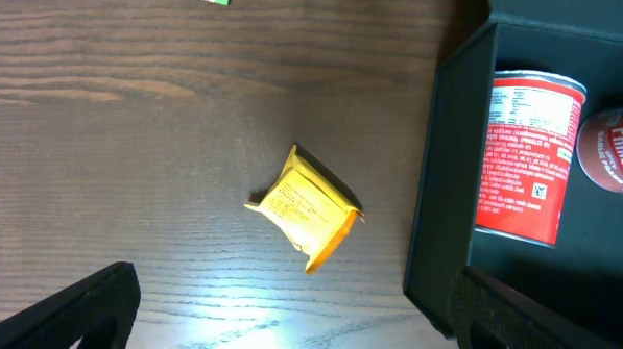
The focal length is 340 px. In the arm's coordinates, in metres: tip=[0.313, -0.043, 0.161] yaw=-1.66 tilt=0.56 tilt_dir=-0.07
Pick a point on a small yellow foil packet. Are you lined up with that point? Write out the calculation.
Small yellow foil packet: at (304, 204)
Where the gripper would land: (291, 231)
Offset right in the image ≈ 0.008 m
Offset up in the image ≈ 0.019 m
Image right, in the arm's axes = (cos(yaw), sin(yaw)) = (cos(-1.66), sin(-1.66)) = (-0.089, -0.996)
Image up, in the arm's axes = (-sin(yaw), cos(yaw)) = (0.996, -0.089)
Move = offset right × image right + offset up × image up = 0.008 × (-0.089, -0.996) + 0.019 × (0.996, -0.089) = (0.018, -0.010) m
Goal = tip + move = (0.313, -0.043) + (0.018, -0.010) = (0.331, -0.053) m
Length of the move = √(0.018² + (-0.010)²) = 0.021 m
Lined up (within 0.02 m)? 0.021 ≥ 0.02, so no
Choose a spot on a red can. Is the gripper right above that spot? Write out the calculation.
Red can: at (537, 98)
Where the gripper would land: (291, 231)
Offset right in the image ≈ 0.147 m
Offset up in the image ≈ 0.084 m
Image right, in the arm's axes = (cos(yaw), sin(yaw)) = (cos(-1.66), sin(-1.66)) = (-0.089, -0.996)
Image up, in the arm's axes = (-sin(yaw), cos(yaw)) = (0.996, -0.089)
Move = offset right × image right + offset up × image up = 0.147 × (-0.089, -0.996) + 0.084 × (0.996, -0.089) = (0.071, -0.154) m
Goal = tip + move = (0.313, -0.043) + (0.071, -0.154) = (0.384, -0.197) m
Length of the move = √(0.071² + (-0.154)²) = 0.170 m
Lined up (within 0.02 m)? 0.170 ≥ 0.02, so no
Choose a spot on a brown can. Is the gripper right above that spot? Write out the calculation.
Brown can: at (600, 133)
Where the gripper would land: (291, 231)
Offset right in the image ≈ 0.221 m
Offset up in the image ≈ 0.072 m
Image right, in the arm's axes = (cos(yaw), sin(yaw)) = (cos(-1.66), sin(-1.66)) = (-0.089, -0.996)
Image up, in the arm's axes = (-sin(yaw), cos(yaw)) = (0.996, -0.089)
Move = offset right × image right + offset up × image up = 0.221 × (-0.089, -0.996) + 0.072 × (0.996, -0.089) = (0.052, -0.227) m
Goal = tip + move = (0.313, -0.043) + (0.052, -0.227) = (0.365, -0.270) m
Length of the move = √(0.052² + (-0.227)²) = 0.233 m
Lined up (within 0.02 m)? 0.233 ≥ 0.02, so no
